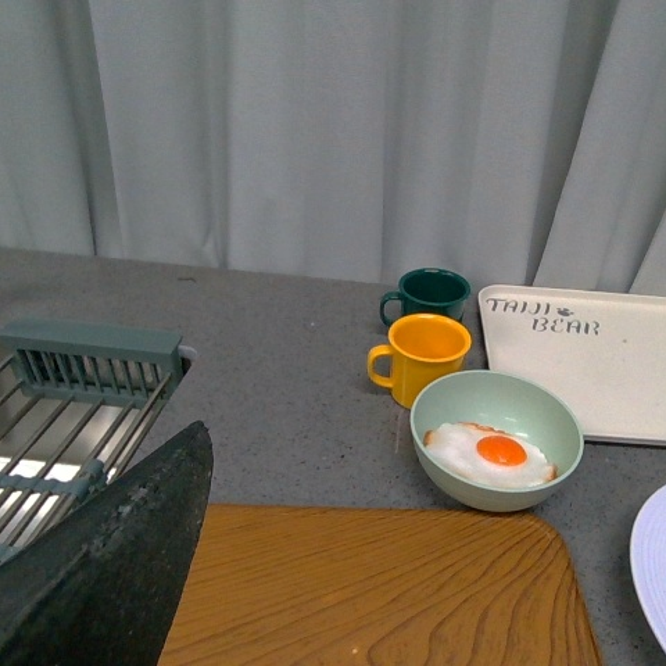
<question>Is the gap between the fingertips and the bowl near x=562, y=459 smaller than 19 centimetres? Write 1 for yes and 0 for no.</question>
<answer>0</answer>
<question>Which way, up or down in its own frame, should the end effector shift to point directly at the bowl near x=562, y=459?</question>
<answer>down</answer>
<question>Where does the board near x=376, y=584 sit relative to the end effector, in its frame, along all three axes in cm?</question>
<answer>2 centimetres to the left, 25 centimetres down, 15 centimetres forward</answer>
